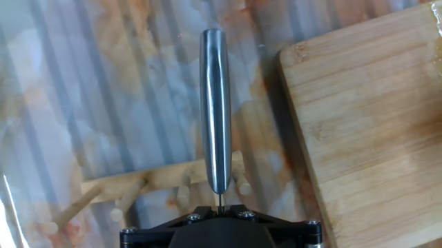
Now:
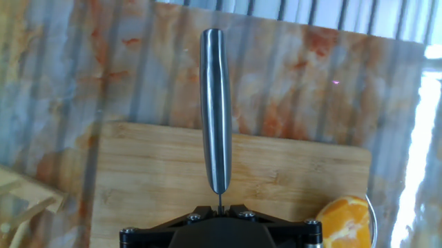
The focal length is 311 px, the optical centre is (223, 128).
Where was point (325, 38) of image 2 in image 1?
out of view
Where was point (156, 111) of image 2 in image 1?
[321, 18]
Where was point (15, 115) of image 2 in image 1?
[173, 91]
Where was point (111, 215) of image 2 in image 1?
[331, 152]
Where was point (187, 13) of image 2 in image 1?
out of view
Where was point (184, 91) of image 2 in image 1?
out of view
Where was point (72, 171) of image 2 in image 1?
[260, 125]
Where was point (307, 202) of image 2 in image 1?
out of view
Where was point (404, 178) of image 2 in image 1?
out of view
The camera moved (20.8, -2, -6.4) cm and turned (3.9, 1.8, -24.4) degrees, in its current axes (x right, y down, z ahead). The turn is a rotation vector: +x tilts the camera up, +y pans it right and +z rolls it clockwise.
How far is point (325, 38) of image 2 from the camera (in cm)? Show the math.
In image 1: out of view, so can't triangulate
Estimated depth ≈ 40.9 cm
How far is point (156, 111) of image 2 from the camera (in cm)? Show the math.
In image 1: (321, 18)
Lens distortion: small
Corrected for the turn = (321, 18) rotated by (-3.9, -1.8, 24.4) degrees = (340, 88)
Shift in x = 340 - 156 = 184 px
Pixels from centre = 340 - 223 = 117 px
Depth = (focal length × move right - pixels from centre × move ahead) / shift = (311 × 20.8 - 117 × (-6.4)) / 184 = (6468.8 - (-748.8)) / 184 = 7217.6 / 184 = 39.2 cm
